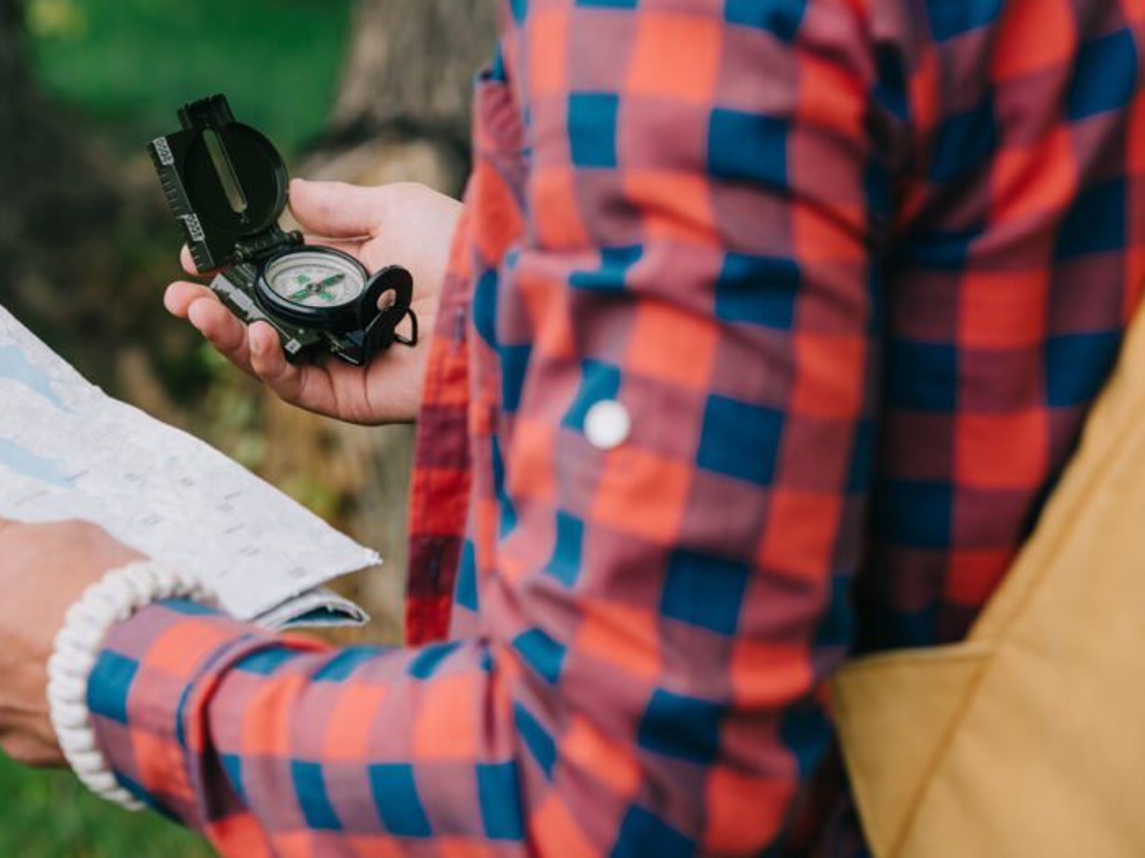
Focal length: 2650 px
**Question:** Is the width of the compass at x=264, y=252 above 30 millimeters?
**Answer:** yes

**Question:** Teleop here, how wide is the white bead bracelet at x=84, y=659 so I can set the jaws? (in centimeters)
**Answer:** 6.9 centimeters

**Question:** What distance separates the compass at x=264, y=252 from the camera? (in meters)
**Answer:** 1.052 meters

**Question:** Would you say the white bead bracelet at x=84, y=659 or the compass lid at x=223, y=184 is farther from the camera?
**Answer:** the compass lid

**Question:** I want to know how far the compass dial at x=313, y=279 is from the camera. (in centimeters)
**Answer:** 104.0 centimeters

